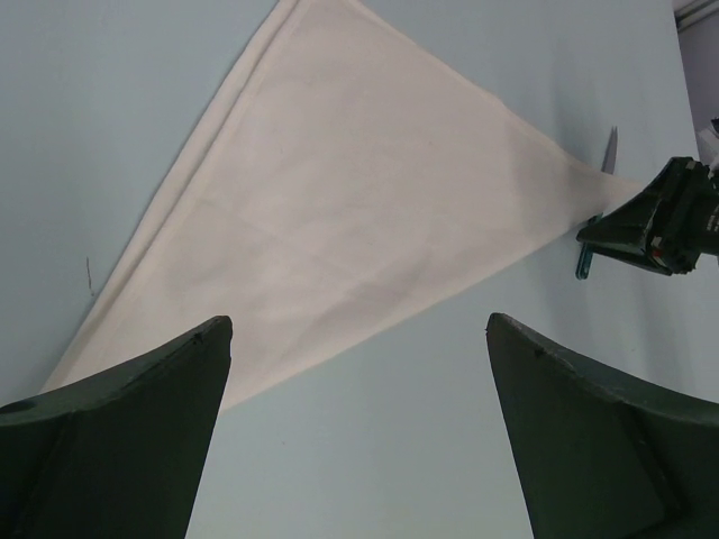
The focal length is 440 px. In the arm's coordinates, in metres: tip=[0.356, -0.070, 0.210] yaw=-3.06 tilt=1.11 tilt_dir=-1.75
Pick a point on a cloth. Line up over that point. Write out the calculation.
Cloth: at (351, 184)
Going straight down, the gripper lands at: (236, 337)
Offset right in the image ≈ 0.092 m
Offset up in the image ≈ 0.132 m
Image right, in the arm's axes = (cos(yaw), sin(yaw)) = (cos(-3.06), sin(-3.06)) = (-0.997, -0.082)
Image up, in the arm's axes = (-sin(yaw), cos(yaw)) = (0.082, -0.997)
Move = offset right * image right + offset up * image up = 0.092 * (-0.997, -0.082) + 0.132 * (0.082, -0.997) = (-0.081, -0.139) m
New position = tip + move = (0.356, -0.070) + (-0.081, -0.139) = (0.275, -0.209) m
Distance to move = sqrt((-0.081)^2 + (-0.139)^2) = 0.161 m
Lined up before moving (within 0.02 m)? 0.161 >= 0.02, so no
